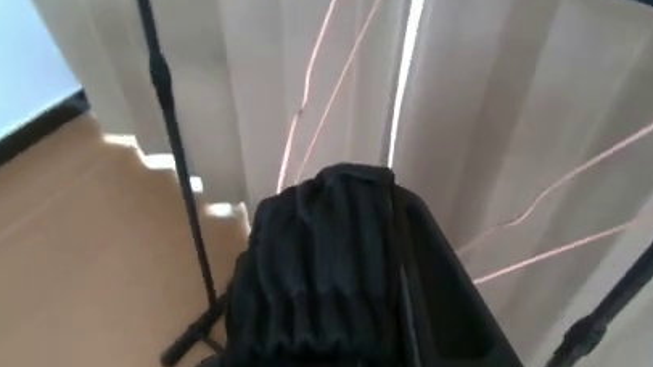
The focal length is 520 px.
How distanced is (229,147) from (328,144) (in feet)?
1.445

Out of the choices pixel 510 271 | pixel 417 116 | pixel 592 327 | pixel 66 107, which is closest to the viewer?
pixel 592 327

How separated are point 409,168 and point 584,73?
38.1 cm

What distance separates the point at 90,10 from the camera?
143.8cm

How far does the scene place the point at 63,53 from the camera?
1.713 m

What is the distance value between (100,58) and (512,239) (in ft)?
4.247

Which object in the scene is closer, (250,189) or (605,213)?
(605,213)

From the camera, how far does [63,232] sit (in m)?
1.706

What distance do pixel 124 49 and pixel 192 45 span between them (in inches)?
13.07

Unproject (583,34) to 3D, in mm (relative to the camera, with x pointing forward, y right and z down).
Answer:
(655, 315, -182)

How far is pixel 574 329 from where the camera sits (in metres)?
0.595

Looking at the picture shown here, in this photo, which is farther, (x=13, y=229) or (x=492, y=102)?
(x=13, y=229)

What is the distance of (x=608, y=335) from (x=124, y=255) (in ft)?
4.445

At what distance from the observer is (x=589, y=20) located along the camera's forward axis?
0.640m

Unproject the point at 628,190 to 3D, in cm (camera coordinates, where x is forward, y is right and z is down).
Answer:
(74.3, 42.8, 1.0)

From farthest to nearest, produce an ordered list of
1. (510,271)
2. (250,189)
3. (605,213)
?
(250,189), (510,271), (605,213)

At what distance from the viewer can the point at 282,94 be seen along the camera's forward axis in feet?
3.719

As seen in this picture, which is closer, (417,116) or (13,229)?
(417,116)

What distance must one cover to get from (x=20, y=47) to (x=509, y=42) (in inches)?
64.70

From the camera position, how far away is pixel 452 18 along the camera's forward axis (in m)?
0.770

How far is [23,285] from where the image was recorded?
1.568 m

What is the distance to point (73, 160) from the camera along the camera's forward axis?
6.324 ft

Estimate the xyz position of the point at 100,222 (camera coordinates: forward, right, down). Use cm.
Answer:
(173.6, -74.6, 13.1)
